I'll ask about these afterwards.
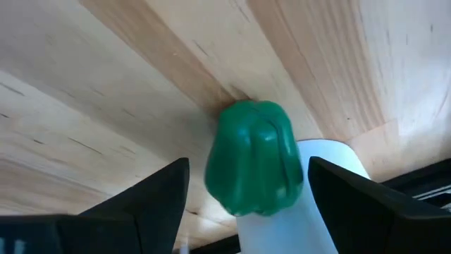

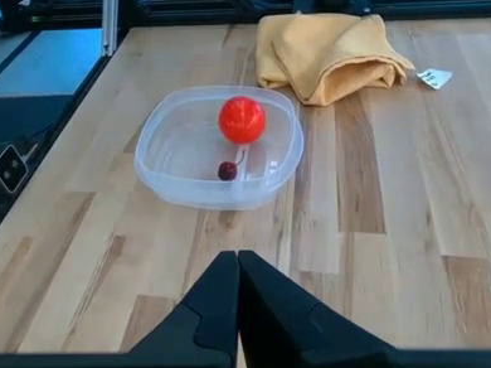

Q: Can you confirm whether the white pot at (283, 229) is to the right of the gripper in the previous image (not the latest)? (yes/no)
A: Yes
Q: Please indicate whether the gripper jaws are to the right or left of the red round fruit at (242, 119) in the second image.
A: Left
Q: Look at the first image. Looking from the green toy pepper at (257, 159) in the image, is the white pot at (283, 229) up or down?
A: Down
